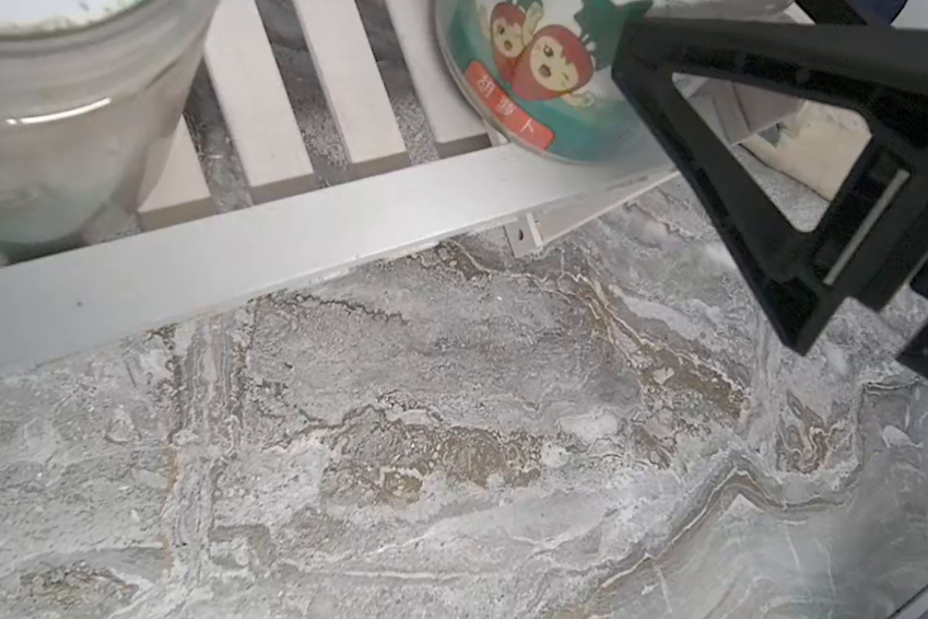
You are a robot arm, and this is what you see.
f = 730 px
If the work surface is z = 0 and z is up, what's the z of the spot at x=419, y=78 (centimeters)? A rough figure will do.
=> 13
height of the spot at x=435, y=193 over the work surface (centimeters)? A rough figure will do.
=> 13
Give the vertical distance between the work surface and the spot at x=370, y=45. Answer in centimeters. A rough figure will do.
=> 13
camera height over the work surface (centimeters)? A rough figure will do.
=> 32
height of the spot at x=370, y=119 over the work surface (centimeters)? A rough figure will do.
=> 13
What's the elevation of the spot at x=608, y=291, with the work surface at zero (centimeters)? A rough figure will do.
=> 0
